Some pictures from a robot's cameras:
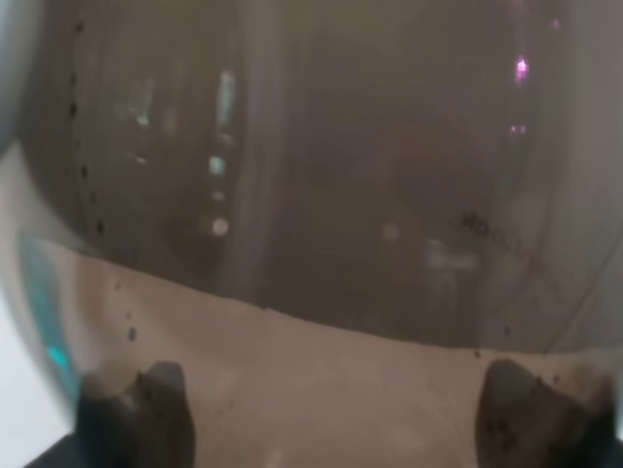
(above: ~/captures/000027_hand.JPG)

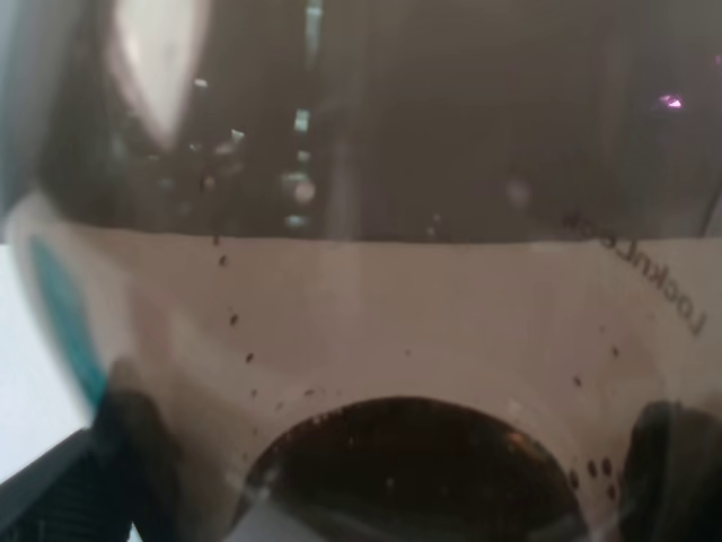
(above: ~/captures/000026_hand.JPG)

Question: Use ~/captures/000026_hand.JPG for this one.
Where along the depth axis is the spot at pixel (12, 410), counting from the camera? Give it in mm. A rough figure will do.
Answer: Somewhere near 254 millimetres.

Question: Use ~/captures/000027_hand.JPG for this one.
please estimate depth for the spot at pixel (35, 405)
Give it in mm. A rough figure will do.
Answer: The depth is 247 millimetres.

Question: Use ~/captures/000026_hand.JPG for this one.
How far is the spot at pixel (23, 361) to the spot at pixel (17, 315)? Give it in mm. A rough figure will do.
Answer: Around 24 millimetres.

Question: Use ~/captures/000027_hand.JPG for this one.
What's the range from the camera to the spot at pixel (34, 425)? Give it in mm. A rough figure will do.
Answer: The spot at pixel (34, 425) sits about 240 millimetres away.

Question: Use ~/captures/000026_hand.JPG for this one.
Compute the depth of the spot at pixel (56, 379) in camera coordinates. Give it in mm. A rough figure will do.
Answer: Maybe 261 millimetres.

